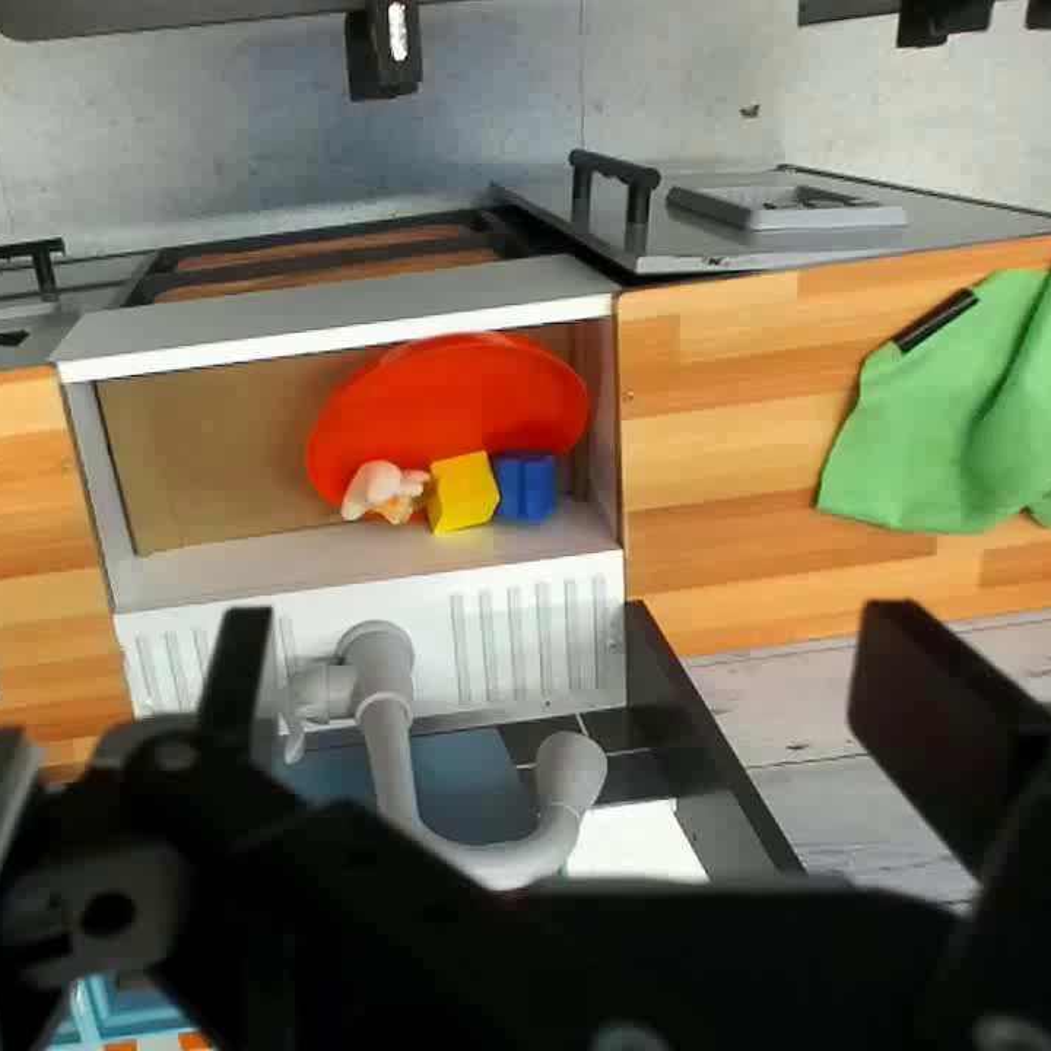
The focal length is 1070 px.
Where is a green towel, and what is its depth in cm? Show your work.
Location: (988, 428)
Endpoints: (1007, 517), (1016, 271)
Span in the image = sqrt((1016 - 1007)^2 + (517 - 271)^2) = 246 px
True span: about 15.3 cm
Depth = focal length * true span / span in the image = 1070 * 15.3 / 246 = 66.5 cm
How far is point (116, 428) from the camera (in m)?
0.707
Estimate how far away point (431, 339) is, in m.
0.668
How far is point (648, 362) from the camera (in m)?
0.636
